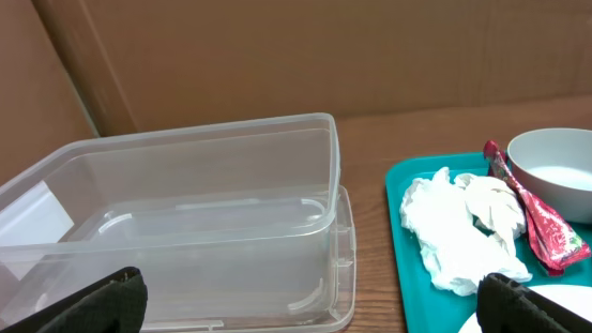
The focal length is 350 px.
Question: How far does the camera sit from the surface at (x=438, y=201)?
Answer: 12.2 in

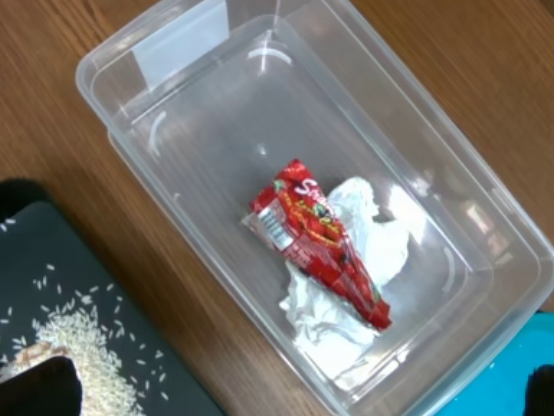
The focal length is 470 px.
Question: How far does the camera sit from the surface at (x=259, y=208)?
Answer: 13.8 in

